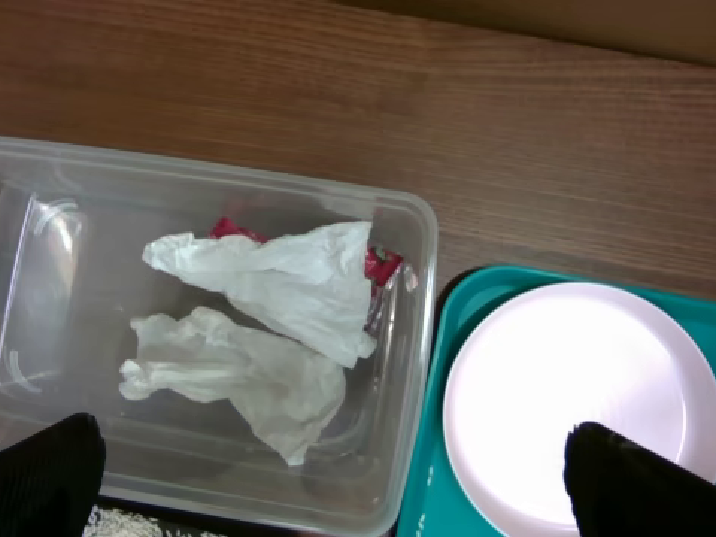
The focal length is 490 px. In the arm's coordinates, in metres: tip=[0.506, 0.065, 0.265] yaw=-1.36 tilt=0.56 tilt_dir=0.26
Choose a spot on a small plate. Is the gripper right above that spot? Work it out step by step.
Small plate: pixel (576, 357)
Spot straight below the gripper: (344, 357)
Gap right in the image ≈ 0.165 m
Gap up in the image ≈ 0.001 m
Image right, in the arm's axes = (cos(yaw), sin(yaw)) = (cos(-1.36), sin(-1.36)) = (0.209, -0.978)
Image up, in the arm's axes = (-sin(yaw), cos(yaw)) = (0.978, 0.209)
Move = gap right · image right + gap up · image up = 0.165 · (0.209, -0.978) + 0.001 · (0.978, 0.209) = (0.035, -0.161) m
Goal = tip + move = (0.506, 0.065) + (0.035, -0.161) = (0.541, -0.096) m
Length of the move = √(0.035² + (-0.161)²) = 0.165 m
Lined up (within 0.02 m)? 0.165 ≥ 0.02, so no
